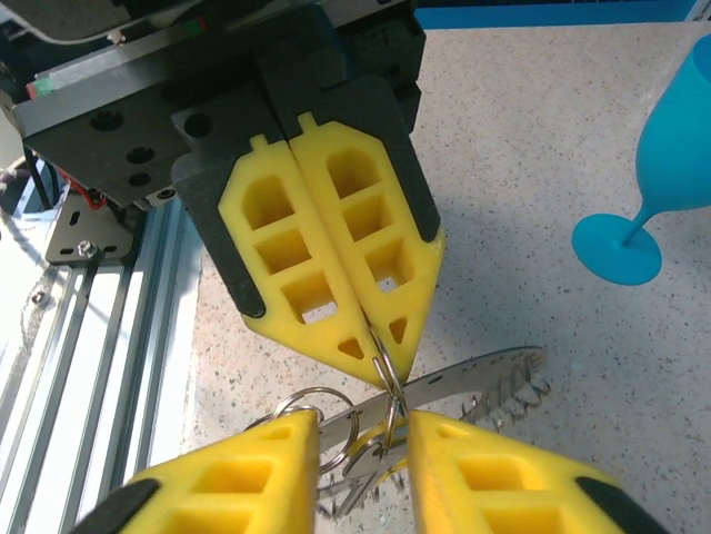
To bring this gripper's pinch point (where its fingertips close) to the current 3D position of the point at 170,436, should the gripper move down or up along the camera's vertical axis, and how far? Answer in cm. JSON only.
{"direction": "down", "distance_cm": 7.5}

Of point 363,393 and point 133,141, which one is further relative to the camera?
point 363,393

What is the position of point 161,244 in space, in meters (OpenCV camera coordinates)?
(-0.170, -0.024, 0.376)

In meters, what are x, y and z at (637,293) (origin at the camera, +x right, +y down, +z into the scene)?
(0.228, 0.018, 0.351)

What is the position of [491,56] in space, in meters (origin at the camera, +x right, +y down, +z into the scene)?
(0.164, -0.263, 0.528)

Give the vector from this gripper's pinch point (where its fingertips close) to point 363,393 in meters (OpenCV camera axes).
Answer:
(0.003, 0.050, 0.210)

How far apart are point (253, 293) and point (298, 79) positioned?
1.92 inches

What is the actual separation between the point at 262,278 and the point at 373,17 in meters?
0.079

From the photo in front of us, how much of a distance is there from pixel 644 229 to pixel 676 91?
163 mm

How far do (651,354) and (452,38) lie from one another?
434mm

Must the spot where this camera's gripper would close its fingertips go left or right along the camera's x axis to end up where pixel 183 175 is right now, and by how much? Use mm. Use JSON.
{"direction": "left", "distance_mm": 39}

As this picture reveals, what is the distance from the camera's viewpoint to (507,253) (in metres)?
0.370

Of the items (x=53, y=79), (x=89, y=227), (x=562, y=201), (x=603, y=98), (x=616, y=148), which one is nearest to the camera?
(x=53, y=79)

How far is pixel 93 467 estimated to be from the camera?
0.276 metres

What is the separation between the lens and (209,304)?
338 millimetres

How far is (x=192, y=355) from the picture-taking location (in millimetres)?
316

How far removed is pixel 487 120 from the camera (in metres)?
0.462

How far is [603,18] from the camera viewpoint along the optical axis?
60.1 cm

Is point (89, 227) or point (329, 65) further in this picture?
point (89, 227)

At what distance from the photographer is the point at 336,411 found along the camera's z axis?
29.7cm

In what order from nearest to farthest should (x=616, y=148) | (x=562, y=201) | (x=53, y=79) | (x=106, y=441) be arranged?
(x=53, y=79), (x=106, y=441), (x=562, y=201), (x=616, y=148)

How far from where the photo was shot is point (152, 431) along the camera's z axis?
290mm

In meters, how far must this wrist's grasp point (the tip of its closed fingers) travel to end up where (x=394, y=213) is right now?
0.050

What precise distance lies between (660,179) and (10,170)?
54.0 cm

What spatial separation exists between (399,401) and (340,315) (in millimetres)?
26

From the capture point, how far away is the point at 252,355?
1.038 feet
